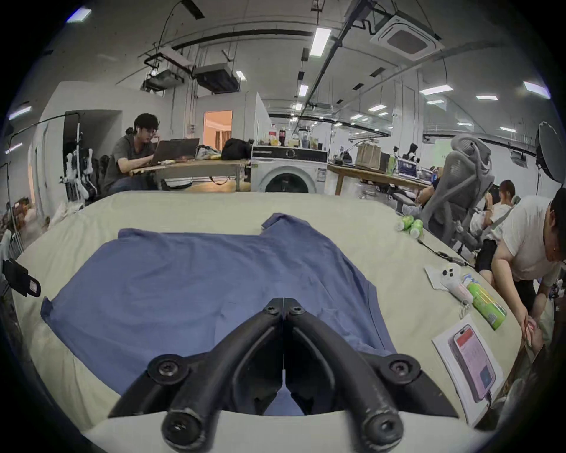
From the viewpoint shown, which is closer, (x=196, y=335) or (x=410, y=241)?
(x=196, y=335)

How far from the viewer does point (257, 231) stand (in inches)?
18.70

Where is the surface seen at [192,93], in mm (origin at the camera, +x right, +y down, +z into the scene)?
(-3208, -4720, 4084)

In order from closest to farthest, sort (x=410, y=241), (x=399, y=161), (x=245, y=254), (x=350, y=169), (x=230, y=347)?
(x=230, y=347)
(x=245, y=254)
(x=410, y=241)
(x=350, y=169)
(x=399, y=161)

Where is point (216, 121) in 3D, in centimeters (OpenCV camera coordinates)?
(-245.4, -386.7, 507.5)

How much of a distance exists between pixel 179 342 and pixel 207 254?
0.214 m

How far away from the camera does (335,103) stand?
628.0cm

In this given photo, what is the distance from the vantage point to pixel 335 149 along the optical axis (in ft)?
22.783

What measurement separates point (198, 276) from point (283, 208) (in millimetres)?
474

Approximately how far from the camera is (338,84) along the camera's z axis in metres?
5.529

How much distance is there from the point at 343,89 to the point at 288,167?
786.8 cm

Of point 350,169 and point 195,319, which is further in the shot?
point 350,169

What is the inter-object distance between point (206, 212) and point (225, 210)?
77 millimetres

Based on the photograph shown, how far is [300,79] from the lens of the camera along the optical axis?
5.222 meters

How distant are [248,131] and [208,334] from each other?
629.9 cm

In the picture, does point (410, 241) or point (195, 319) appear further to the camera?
point (410, 241)

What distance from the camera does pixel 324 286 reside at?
0.293m

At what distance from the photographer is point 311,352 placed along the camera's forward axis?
0.203ft

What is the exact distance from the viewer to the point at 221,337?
185 mm

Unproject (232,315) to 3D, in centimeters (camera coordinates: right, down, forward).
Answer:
(-7.6, 13.3, 22.3)

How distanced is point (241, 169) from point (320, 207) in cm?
77.3

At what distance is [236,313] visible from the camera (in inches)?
8.90

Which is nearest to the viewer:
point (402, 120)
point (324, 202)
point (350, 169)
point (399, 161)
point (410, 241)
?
point (410, 241)
